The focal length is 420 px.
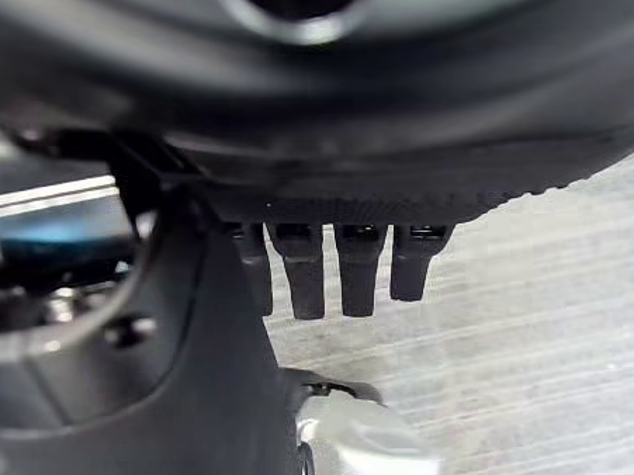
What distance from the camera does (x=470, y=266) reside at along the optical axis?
2.180 feet

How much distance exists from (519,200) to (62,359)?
0.733 metres

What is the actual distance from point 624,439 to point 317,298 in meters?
0.711

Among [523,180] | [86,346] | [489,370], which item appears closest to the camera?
[86,346]

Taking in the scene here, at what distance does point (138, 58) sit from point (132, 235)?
20 mm

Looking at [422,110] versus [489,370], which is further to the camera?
[489,370]

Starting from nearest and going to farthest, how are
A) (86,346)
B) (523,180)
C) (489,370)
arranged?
(86,346) < (523,180) < (489,370)

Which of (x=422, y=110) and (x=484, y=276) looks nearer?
(x=422, y=110)

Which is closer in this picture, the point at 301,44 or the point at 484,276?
the point at 301,44

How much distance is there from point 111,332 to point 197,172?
28 millimetres

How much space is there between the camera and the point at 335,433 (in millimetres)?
387

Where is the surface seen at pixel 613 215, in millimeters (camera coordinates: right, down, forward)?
(489, -36, 673)

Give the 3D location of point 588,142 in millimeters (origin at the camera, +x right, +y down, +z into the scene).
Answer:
(41, -14, 63)

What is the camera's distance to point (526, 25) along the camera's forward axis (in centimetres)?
4.9

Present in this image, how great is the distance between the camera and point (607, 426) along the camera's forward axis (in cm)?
60.5

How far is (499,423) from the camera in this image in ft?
2.025

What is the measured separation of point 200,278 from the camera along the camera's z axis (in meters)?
0.062

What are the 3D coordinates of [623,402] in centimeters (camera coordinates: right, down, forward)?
(47.7, 25.7, 61.1)

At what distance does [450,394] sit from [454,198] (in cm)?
62.8

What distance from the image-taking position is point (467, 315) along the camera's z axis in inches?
25.62

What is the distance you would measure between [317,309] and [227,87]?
0.386ft

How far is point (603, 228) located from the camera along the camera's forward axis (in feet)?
2.197

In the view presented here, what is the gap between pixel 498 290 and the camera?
65.5cm
